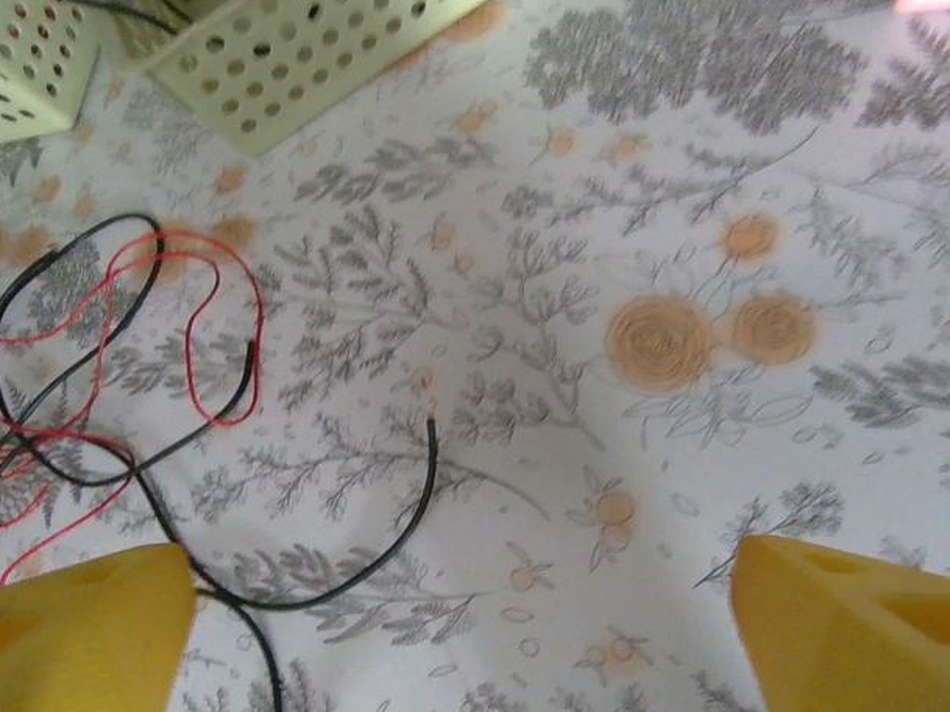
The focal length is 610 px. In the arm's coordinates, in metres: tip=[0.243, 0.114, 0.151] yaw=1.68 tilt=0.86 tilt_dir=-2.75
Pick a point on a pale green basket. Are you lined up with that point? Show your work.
Pale green basket: pixel (286, 38)
Going straight down, the gripper lands at: (579, 575)
Offset right in the image ≈ -0.105 m
Offset up in the image ≈ 0.232 m
Image right, in the arm's axes = (cos(yaw), sin(yaw)) = (cos(1.68), sin(1.68)) = (-0.109, 0.994)
Image up, in the arm's axes = (-sin(yaw), cos(yaw)) = (-0.994, -0.109)
Move = offset right × image right + offset up × image up = -0.105 × (-0.109, 0.994) + 0.232 × (-0.994, -0.109) = (-0.219, -0.130) m
Goal = tip + move = (0.243, 0.114) + (-0.219, -0.130) = (0.024, -0.016) m
Length of the move = √((-0.219)² + (-0.130)²) = 0.255 m
Lined up (within 0.02 m)? 0.255 ≥ 0.02, so no
